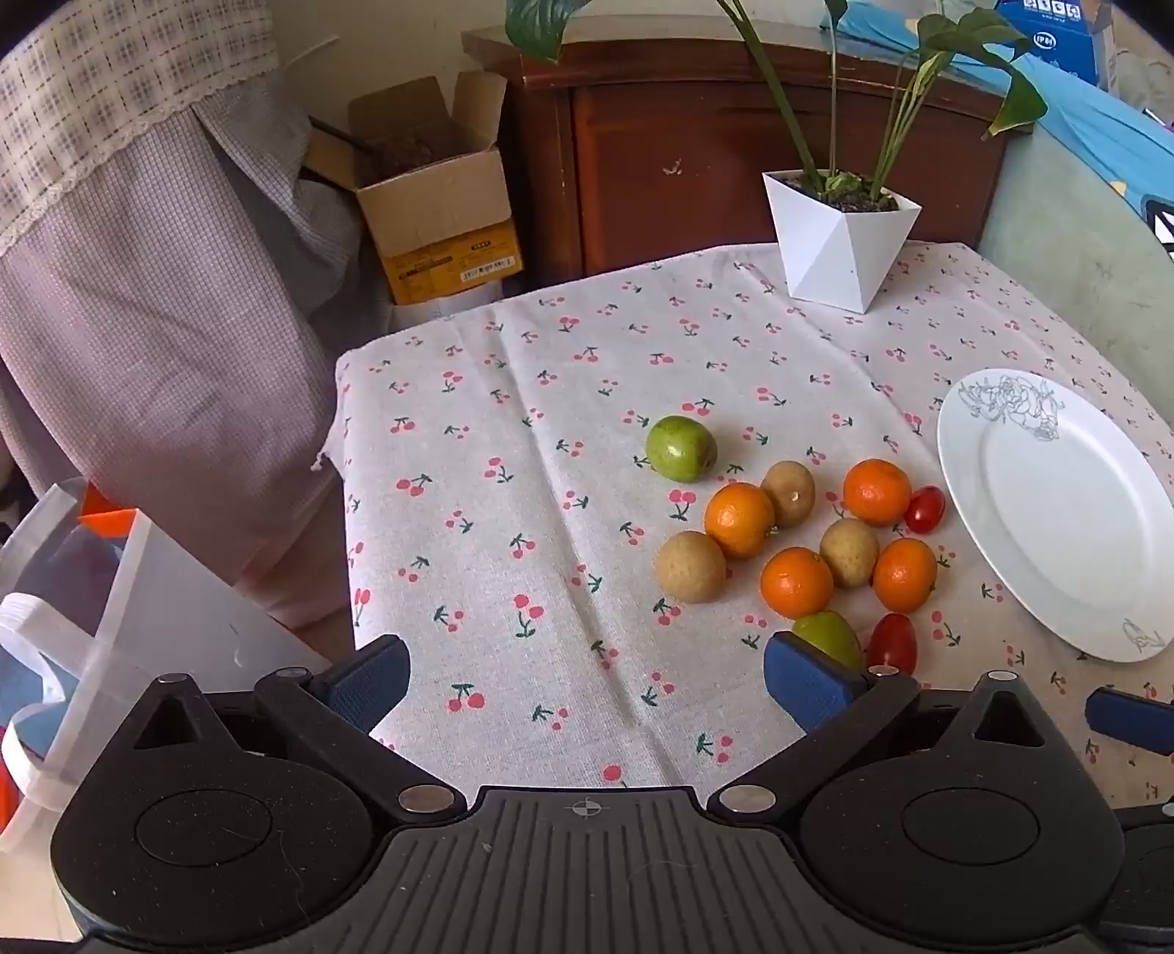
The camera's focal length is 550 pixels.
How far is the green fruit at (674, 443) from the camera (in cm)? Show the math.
Physical span ≈ 3.1 cm
Edge pixels: (655, 424), (705, 473)
Apparent span = √((705 - 655)² + (473 - 424)²) = 70 px
Distance from the camera = focal length · physical span / apparent span = 550 · 3.1 / 70 = 24.4 cm
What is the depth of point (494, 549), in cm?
23.5
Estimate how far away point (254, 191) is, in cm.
29.1
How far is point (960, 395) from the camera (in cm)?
26.4
